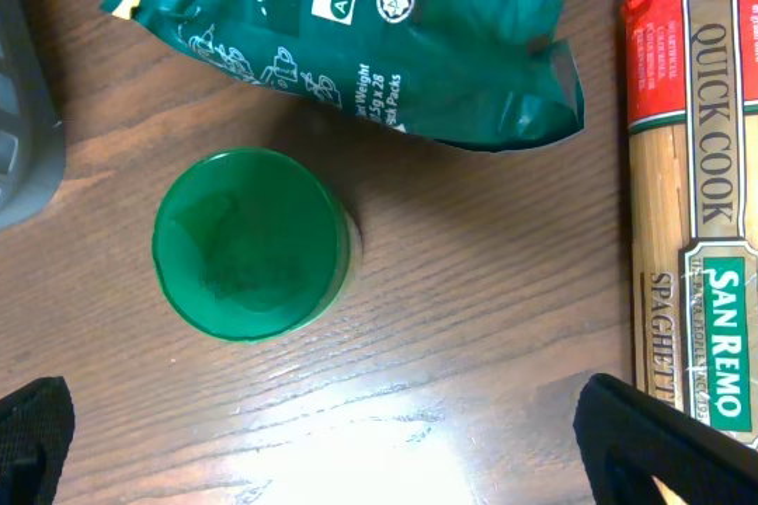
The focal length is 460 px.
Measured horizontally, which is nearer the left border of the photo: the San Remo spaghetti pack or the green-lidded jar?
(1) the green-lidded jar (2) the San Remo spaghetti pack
1
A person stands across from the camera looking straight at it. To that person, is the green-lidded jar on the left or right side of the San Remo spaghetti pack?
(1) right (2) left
1
